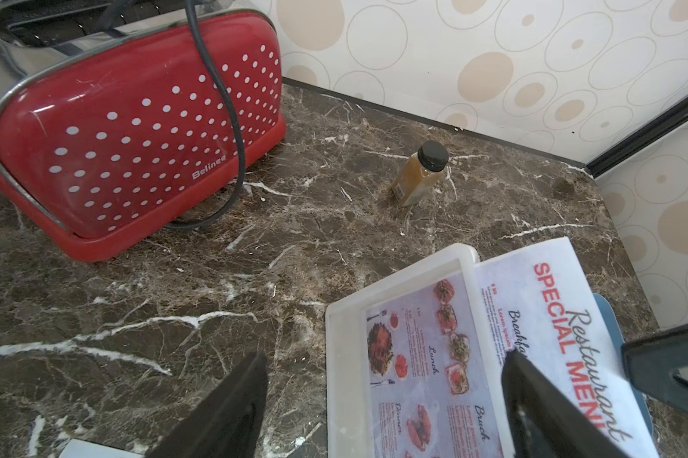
Projected onto the approach axis, the distance from the fingertips to the menu @ (434, 419) comes to 53 millimetres.
From the end effector fingertips to the black cap it is 329 millimetres.
Relative to my fingers, the menu @ (434, 419) is on my right.
According to the wrist camera, the menu @ (434, 419) sits relative to the claw's center line at 125 millimetres down.
